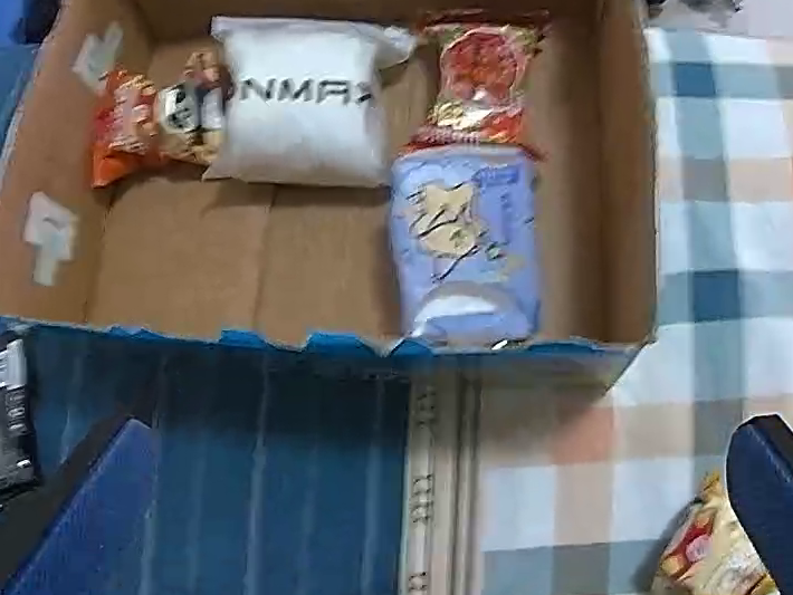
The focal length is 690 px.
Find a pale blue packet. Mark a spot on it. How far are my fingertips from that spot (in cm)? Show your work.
Where the fingertips would meet: at (445, 411), depth ≈ 12.9 cm
Pale blue packet: at (462, 247), depth ≈ 34.1 cm
Ahead = object depth - fingertip depth = 34.1 - 12.9 = 21.2 cm
Right of the fingertips ≈ 1.0 cm
Down from the fingertips ≈ -2.4 cm
Distance = sqrt(ahead^2 + right^2 + down^2) = sqrt(21.2^2 + 1.0^2 + (-2.4)^2) = 21.4 cm
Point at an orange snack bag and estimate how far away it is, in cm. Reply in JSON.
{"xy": [155, 124], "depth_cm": 39.5}
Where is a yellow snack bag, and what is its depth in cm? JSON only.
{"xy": [708, 565], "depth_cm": 27.5}
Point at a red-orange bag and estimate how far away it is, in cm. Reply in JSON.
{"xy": [479, 85], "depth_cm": 38.9}
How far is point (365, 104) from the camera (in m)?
0.39
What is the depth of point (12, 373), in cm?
38.7
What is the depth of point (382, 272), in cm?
39.3
